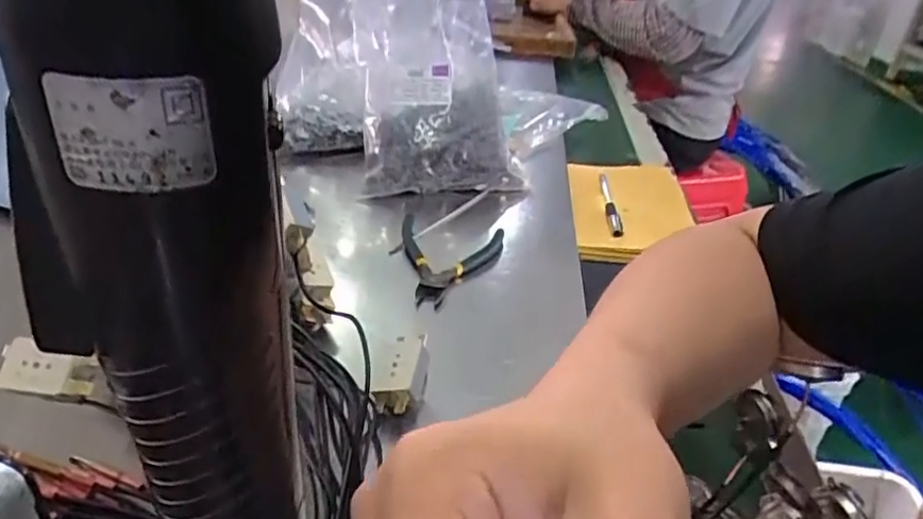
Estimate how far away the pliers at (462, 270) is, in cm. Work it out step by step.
Edges: (401, 246), (503, 245)
True size parallel to the image plane ≈ 8.5 cm
Size in the image = sqrt((503 - 401)^2 + (246 - 245)^2) = 102 px
Focal length ≈ 650 px
Depth = focal length * true size / size in the image = 650 * 8.5 / 102 = 54.2 cm
